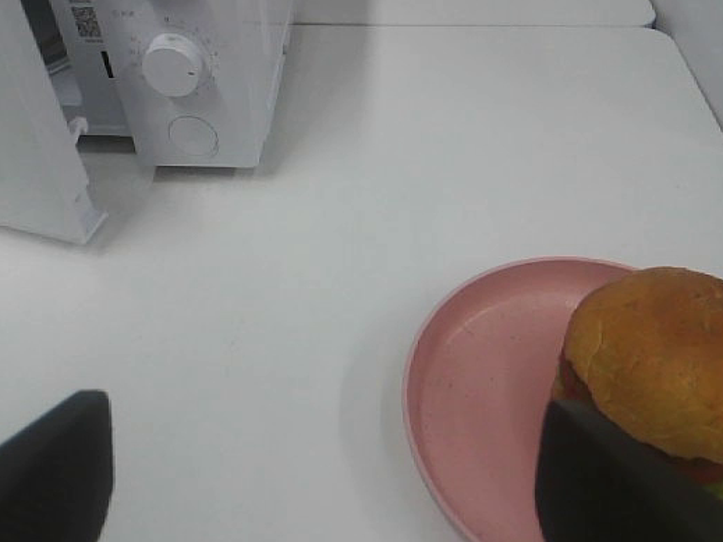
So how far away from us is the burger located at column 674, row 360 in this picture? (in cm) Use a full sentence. Seen from the camera, the burger located at column 674, row 360 lies at a depth of 28.7 cm.
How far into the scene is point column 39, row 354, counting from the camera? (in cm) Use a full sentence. From the viewpoint of this photo, point column 39, row 354 is 42.0 cm away.
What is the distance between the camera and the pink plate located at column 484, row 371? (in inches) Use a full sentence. In this image, the depth of the pink plate located at column 484, row 371 is roughly 15.9 in.
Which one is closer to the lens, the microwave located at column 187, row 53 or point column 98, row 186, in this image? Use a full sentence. From the camera's viewpoint, the closer of the microwave located at column 187, row 53 and point column 98, row 186 is the microwave located at column 187, row 53.
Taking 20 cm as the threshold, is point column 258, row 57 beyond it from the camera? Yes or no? Yes.
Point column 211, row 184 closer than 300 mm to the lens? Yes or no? No.
